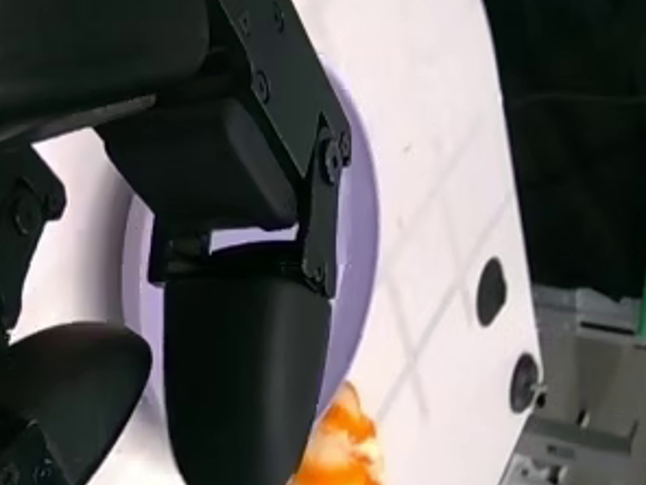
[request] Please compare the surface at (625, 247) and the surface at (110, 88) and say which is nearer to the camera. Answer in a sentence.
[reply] Between the surface at (625, 247) and the surface at (110, 88), the one that comes first in depth is the surface at (110, 88).
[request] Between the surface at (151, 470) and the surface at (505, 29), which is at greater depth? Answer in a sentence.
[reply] Of the pair the surface at (151, 470) and the surface at (505, 29), the one farther out is the surface at (505, 29).
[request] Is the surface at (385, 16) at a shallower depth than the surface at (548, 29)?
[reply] Yes
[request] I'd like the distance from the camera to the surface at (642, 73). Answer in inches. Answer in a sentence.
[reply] The camera sees the surface at (642, 73) at a depth of 36 inches.
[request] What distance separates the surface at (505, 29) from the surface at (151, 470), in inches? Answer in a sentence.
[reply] The distance separating the surface at (505, 29) and the surface at (151, 470) is roughly 27 inches.
